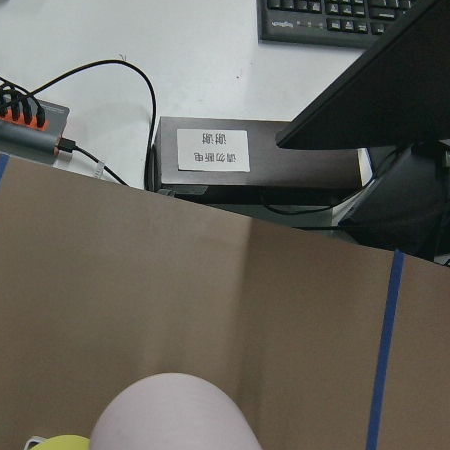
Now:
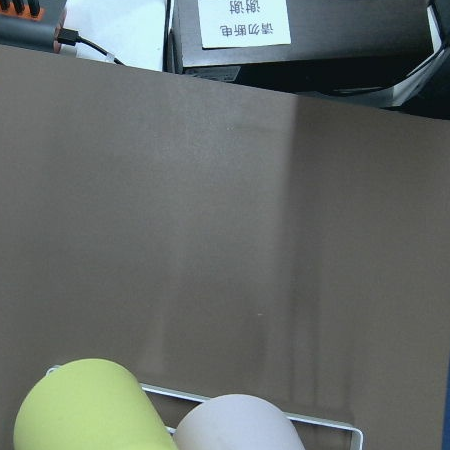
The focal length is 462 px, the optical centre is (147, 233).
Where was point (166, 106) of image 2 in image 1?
[146, 218]
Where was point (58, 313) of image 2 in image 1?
[41, 389]
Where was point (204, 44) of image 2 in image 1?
[180, 166]
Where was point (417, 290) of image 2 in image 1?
[341, 386]
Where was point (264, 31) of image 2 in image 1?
[229, 159]
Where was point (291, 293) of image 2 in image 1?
[239, 383]
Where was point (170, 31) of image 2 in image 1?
[152, 146]
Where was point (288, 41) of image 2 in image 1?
[247, 169]
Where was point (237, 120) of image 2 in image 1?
[202, 234]
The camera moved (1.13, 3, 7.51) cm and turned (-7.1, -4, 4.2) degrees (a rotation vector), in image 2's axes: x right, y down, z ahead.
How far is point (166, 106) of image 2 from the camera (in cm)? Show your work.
Match in image 1: (146, 218)
Lens distortion: small
Without the rotation = (146, 218) rotated by (7.1, 4, -4.2) degrees = (175, 159)
Shift in y = 159 − 106 = 53 px
Pixels from centre = 159 − 233 = -74 px
Depth = (focal length × move down − pixels from centre × move ahead) ÷ shift = (462 × 3 − (-74) × 7.51) ÷ 53 = (1386 − (-555.74)) ÷ 53 = 1941.74 ÷ 53 = 36.6 cm
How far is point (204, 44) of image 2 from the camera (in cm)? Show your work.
Match in image 1: (180, 166)
Lens distortion: small
Without the rotation = (180, 166) rotated by (7.1, 4, -4.2) degrees = (207, 102)
Shift in y = 102 − 44 = 58 px
Pixels from centre = 102 − 233 = -131 px
Depth = (focal length × move down − pixels from centre × move ahead) ÷ shift = (462 × 3 − (-131) × 7.51) ÷ 58 = (1386 − (-983.81)) ÷ 58 = 2369.81 ÷ 58 = 40.9 cm
